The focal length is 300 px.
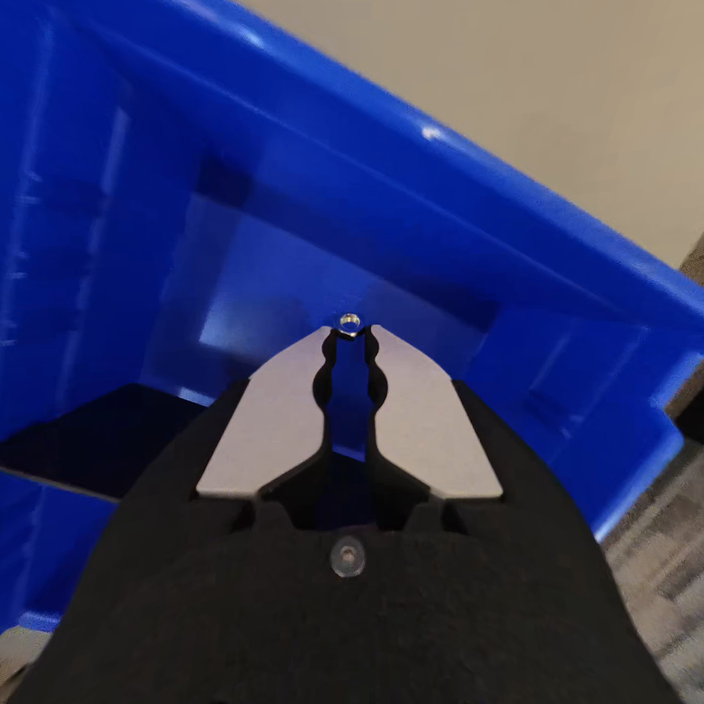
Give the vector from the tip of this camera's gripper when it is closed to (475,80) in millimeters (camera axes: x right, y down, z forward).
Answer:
(63, -128, 6)

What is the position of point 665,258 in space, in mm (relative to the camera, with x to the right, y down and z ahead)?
(189, -56, 178)

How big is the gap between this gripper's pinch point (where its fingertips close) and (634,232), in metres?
0.179

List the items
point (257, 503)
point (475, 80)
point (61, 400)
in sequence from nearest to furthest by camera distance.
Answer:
point (257, 503) < point (61, 400) < point (475, 80)

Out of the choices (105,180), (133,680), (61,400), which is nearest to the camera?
(133,680)

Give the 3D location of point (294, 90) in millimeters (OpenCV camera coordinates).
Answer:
(-13, -61, 69)

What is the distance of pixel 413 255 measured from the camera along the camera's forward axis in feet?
0.506

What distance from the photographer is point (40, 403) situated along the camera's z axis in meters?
0.118

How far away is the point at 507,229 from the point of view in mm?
87

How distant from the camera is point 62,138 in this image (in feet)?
0.290

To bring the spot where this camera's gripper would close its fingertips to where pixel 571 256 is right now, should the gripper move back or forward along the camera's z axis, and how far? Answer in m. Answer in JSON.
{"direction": "back", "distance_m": 0.058}

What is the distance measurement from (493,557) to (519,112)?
0.661ft

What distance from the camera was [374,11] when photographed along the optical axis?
0.140 metres

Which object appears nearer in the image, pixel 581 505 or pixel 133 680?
pixel 133 680

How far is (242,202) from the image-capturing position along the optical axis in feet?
0.508

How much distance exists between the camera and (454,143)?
0.067 metres

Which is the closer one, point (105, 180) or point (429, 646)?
point (429, 646)

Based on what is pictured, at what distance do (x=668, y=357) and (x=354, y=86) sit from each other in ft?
0.401

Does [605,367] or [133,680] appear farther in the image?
[605,367]

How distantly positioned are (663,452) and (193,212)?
217 millimetres

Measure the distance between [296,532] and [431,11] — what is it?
0.219m

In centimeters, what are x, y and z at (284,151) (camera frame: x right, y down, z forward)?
(-2.4, -7.1, 10.4)

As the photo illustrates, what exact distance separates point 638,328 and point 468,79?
0.144 metres

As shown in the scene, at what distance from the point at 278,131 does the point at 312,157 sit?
13 millimetres

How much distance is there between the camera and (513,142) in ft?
0.519

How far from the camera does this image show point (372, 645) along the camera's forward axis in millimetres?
40

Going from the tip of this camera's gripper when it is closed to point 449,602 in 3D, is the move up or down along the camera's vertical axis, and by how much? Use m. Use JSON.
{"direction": "down", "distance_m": 0.047}
